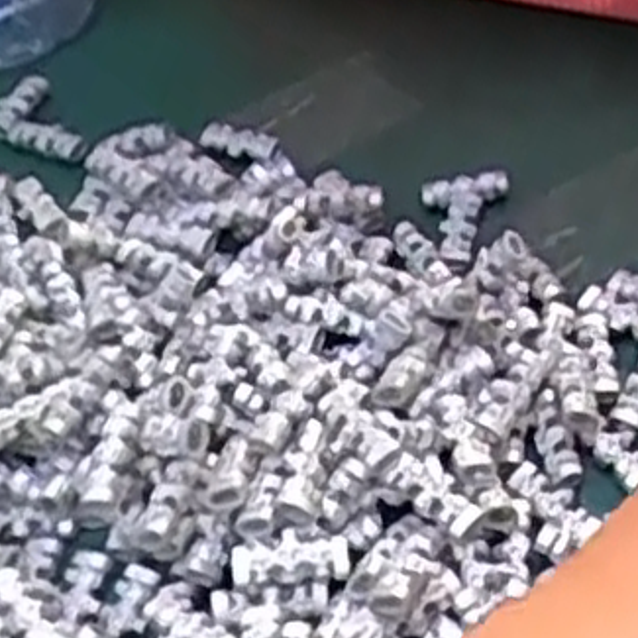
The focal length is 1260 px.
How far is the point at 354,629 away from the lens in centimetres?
31.4

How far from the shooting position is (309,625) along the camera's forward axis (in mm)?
331

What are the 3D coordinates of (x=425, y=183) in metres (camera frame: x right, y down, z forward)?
(0.037, -0.047, 0.434)

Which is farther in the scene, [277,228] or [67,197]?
[67,197]

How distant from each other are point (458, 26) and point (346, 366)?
0.614 ft

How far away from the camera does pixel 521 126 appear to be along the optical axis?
0.452 meters

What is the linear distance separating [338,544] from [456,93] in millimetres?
209

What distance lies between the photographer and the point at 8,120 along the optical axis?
48.6 centimetres

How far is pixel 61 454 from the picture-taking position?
0.375 metres

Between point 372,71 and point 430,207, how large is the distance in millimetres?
82

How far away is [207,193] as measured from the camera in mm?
430

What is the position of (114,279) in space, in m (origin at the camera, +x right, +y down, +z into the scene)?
(-0.065, -0.013, 0.418)

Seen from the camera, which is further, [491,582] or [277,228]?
[277,228]

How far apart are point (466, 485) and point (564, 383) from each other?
0.044m

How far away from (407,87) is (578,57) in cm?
6.7

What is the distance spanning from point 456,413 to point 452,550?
0.137ft

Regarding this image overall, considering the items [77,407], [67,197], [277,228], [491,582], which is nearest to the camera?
[491,582]

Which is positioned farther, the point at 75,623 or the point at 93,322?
the point at 93,322

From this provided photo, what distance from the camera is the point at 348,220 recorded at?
0.425 meters

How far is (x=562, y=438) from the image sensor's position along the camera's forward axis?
0.356 meters

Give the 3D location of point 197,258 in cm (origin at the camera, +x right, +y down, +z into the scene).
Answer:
(-3.9, -2.0, 42.2)

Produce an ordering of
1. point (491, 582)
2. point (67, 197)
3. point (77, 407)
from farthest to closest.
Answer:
point (67, 197)
point (77, 407)
point (491, 582)

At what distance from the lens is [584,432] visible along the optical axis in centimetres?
35.8
